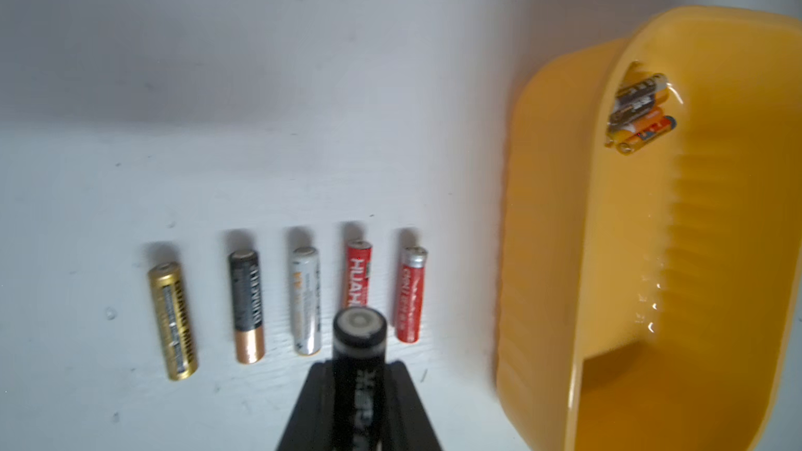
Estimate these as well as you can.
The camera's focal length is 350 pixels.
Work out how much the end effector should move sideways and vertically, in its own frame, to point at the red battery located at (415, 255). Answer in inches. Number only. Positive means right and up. [+1.1, -1.1]
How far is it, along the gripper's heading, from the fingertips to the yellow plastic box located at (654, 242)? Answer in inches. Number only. 5.6
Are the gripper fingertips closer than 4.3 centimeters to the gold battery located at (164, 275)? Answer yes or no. No.
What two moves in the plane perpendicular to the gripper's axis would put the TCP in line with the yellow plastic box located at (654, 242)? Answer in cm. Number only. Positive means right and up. [+21.1, -6.5]
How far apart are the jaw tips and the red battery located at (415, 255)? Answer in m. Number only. 0.091
